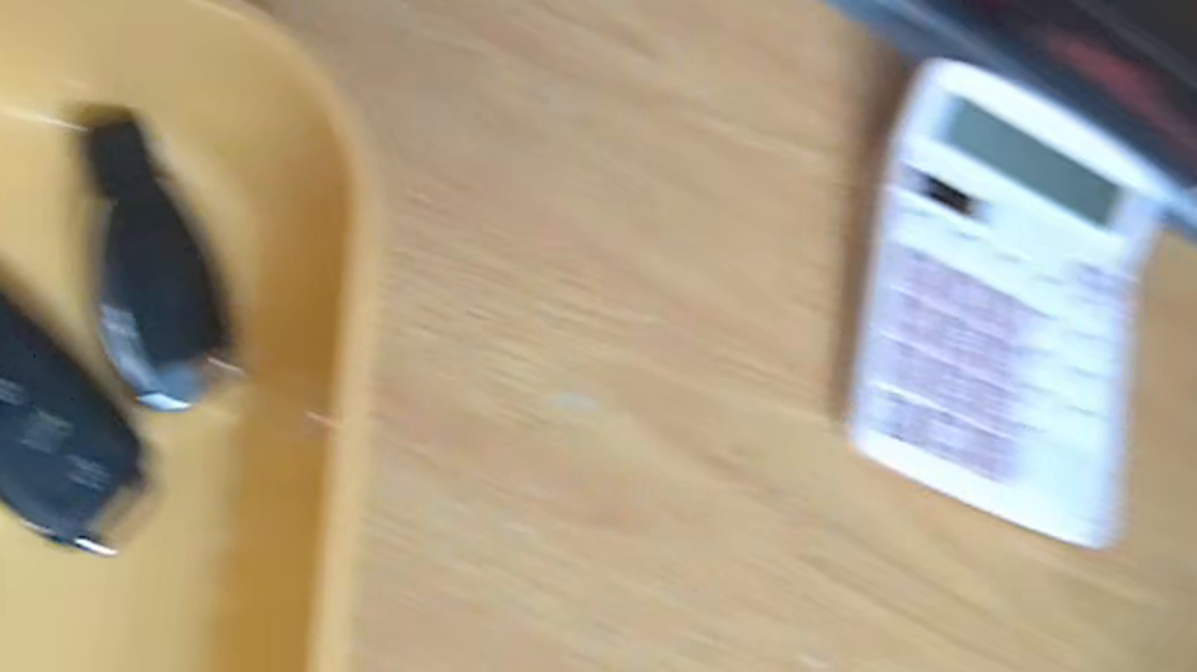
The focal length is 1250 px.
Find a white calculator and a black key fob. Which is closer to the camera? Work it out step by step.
White calculator: pixel (1022, 213), depth ~ 49.4 cm
Black key fob: pixel (17, 406), depth ~ 30.6 cm
Comparison: 30.6 < 49.4
Closer: black key fob
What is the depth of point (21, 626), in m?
0.306
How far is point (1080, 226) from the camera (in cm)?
50.4
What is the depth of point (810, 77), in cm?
50.6
